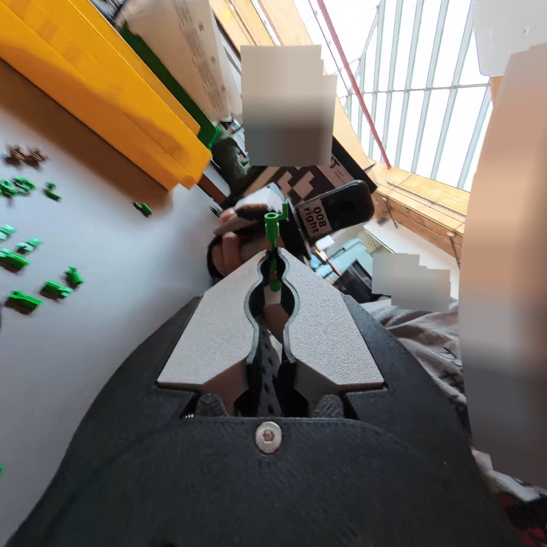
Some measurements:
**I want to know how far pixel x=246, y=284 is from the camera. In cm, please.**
The camera is 10.3 cm from pixel x=246, y=284.

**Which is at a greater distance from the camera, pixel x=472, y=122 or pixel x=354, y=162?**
Pixel x=472, y=122.

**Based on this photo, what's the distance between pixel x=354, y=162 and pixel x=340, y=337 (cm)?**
My estimate is 57.1 cm.

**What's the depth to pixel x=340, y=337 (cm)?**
It's roughly 7.7 cm from the lens.

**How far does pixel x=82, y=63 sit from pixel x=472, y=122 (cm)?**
Around 606.5 cm.

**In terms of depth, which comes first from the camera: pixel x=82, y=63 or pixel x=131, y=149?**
I'd say pixel x=82, y=63.

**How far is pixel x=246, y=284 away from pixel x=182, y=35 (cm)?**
~73.9 cm

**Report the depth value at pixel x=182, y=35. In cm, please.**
54.9 cm from the camera.

